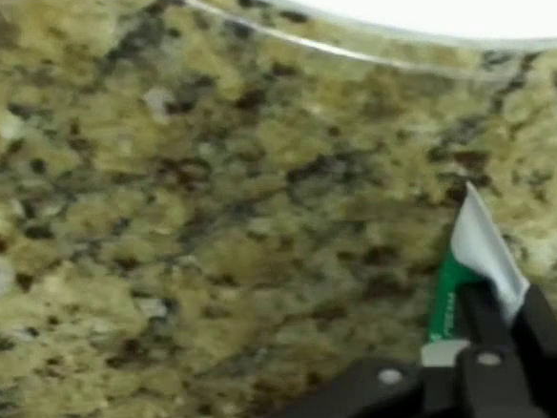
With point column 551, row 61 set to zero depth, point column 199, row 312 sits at 3.2 cm.
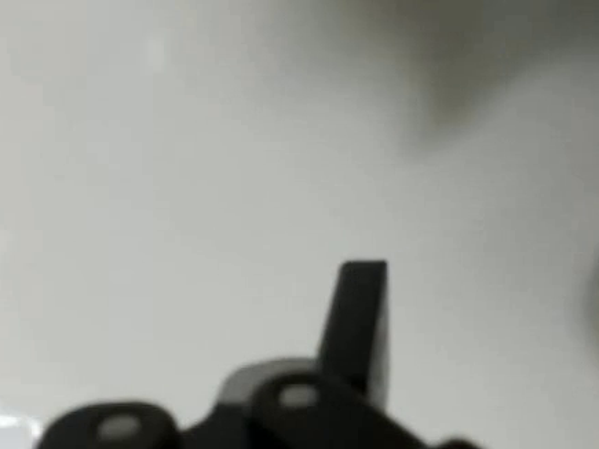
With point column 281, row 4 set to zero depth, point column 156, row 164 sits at 3.7 cm.
